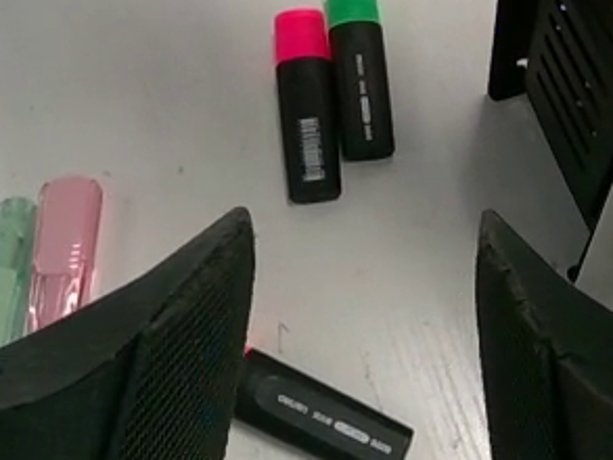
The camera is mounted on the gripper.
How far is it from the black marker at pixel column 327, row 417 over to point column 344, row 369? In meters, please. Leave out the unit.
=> 0.027
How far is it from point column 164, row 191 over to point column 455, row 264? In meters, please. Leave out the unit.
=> 0.139
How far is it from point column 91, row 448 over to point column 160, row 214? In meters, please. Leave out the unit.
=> 0.313
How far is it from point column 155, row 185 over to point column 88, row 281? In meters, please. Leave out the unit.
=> 0.053
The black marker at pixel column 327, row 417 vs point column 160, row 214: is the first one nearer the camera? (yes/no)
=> yes
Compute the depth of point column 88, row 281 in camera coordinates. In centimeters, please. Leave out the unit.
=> 37.4
